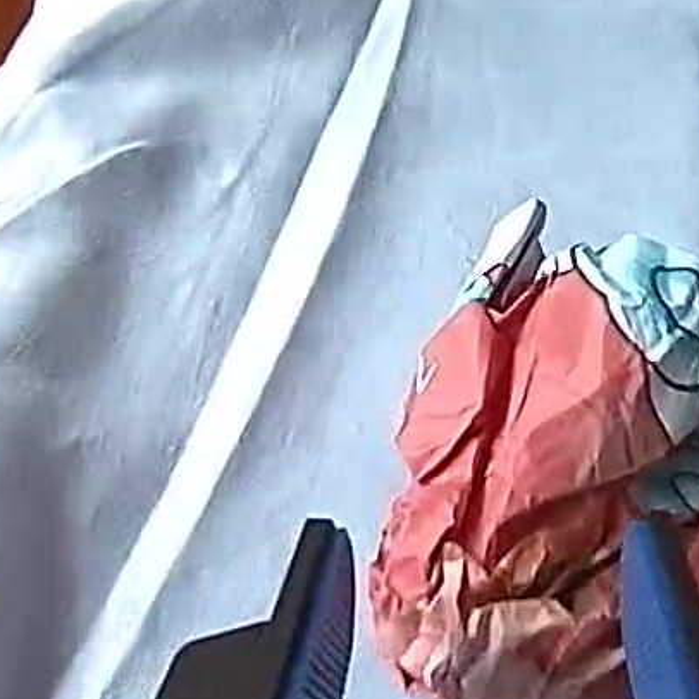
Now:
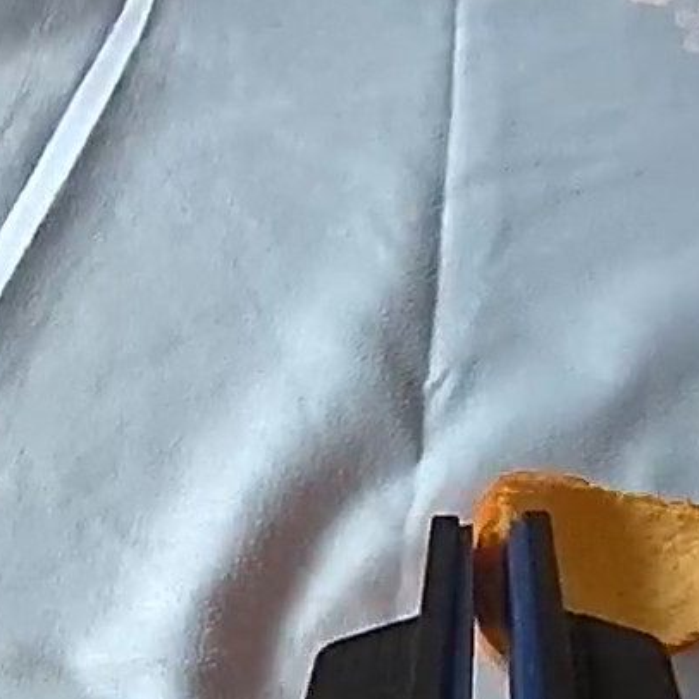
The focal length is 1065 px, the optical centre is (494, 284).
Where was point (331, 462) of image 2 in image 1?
hidden
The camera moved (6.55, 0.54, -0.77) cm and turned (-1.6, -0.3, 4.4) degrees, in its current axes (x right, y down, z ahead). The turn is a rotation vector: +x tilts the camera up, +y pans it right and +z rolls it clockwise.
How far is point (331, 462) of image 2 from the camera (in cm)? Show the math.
Same point in image 1: hidden, so can't triangulate
Depth ≈ 19.6 cm
